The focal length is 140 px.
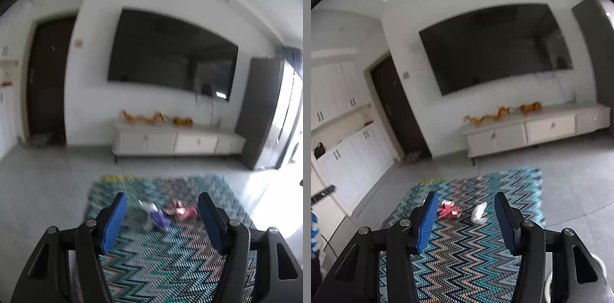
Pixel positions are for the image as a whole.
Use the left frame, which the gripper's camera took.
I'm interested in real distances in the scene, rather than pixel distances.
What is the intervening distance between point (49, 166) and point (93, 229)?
158.3 cm

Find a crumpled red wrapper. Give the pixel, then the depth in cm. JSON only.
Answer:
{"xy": [180, 211], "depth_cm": 41.8}

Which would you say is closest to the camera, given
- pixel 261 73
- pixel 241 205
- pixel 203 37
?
pixel 241 205

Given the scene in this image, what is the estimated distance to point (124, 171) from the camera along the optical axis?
1364 mm

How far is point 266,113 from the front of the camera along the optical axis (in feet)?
4.664

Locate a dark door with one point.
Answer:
(46,76)

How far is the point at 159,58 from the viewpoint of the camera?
127.2cm

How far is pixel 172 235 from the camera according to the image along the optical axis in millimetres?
363

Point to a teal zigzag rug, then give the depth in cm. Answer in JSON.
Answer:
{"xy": [165, 261], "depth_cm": 28.7}

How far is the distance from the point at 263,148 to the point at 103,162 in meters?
2.042

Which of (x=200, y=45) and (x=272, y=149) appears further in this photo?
(x=272, y=149)

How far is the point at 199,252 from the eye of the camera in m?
0.311

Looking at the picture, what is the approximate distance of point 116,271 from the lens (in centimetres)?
24.8

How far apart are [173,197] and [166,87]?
133.6cm

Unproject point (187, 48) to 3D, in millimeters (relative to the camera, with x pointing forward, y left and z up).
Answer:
(1261, -367, 1149)

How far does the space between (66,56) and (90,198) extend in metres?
1.831

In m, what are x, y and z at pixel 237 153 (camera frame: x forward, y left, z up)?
(1.870, -1.274, -0.017)

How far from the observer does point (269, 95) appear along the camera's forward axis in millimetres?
1330

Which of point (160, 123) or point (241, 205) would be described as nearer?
point (241, 205)

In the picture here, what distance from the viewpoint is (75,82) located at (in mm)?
1254
